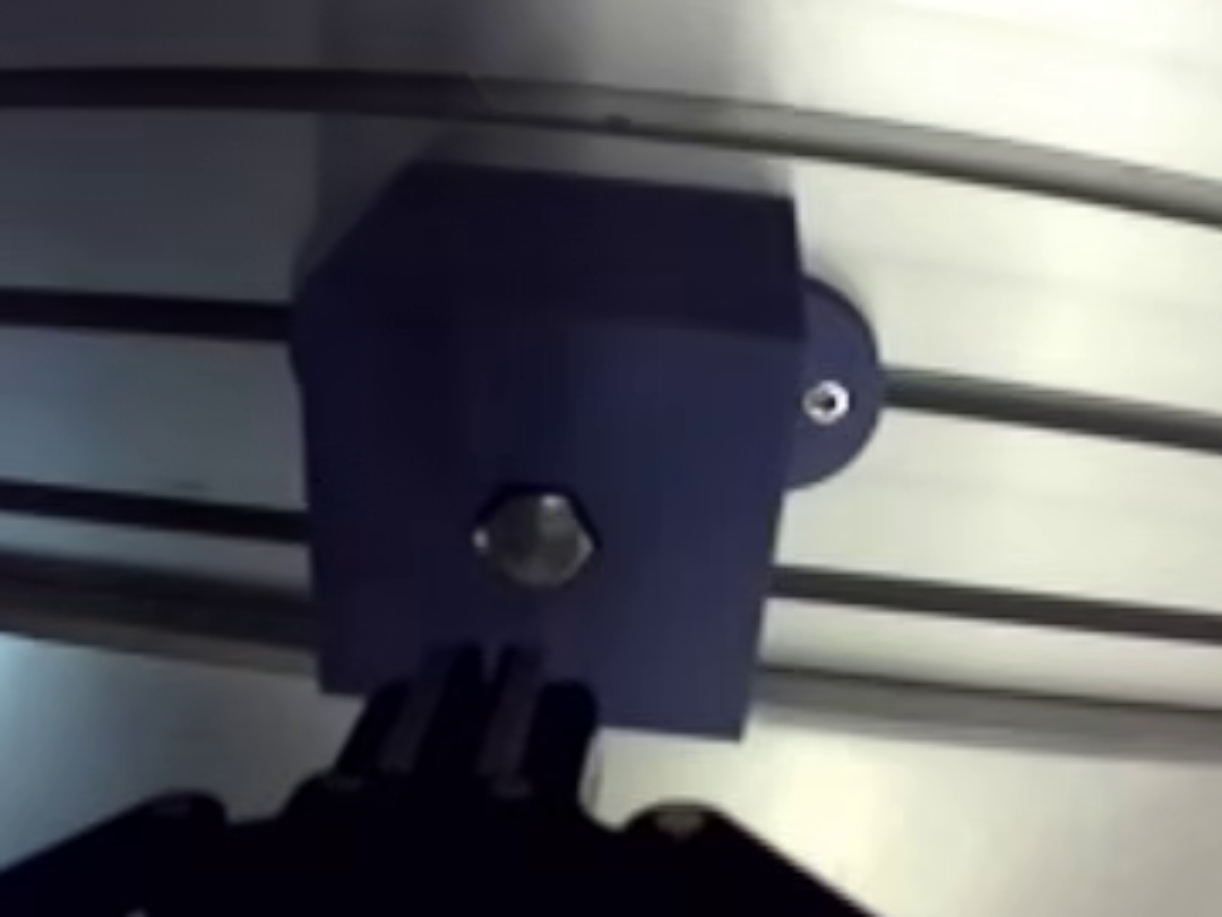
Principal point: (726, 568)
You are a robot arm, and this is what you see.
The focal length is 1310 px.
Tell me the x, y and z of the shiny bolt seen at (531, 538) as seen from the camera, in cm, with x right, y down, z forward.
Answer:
(-3.0, -0.5, 19.8)
